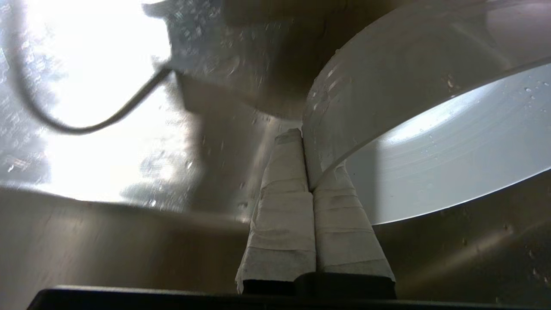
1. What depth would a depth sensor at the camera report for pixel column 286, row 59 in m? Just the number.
0.164
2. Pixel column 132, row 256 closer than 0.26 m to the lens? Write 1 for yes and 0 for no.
1
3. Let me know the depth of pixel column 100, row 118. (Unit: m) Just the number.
0.160
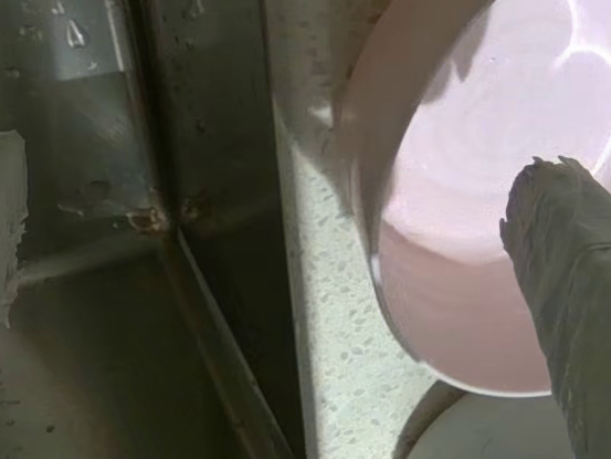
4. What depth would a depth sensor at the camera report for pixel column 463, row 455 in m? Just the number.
0.237
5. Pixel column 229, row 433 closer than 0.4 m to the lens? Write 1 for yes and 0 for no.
1
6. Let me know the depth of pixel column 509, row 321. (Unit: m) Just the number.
0.203
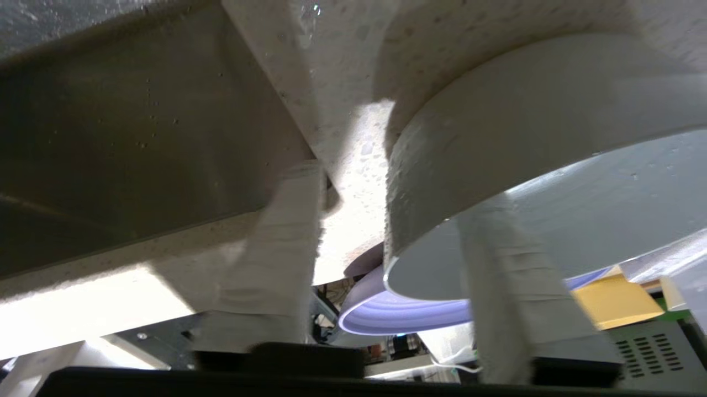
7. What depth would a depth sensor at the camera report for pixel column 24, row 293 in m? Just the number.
0.223
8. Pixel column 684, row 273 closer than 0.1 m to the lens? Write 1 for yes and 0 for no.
0
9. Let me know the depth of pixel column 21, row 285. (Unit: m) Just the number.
0.224
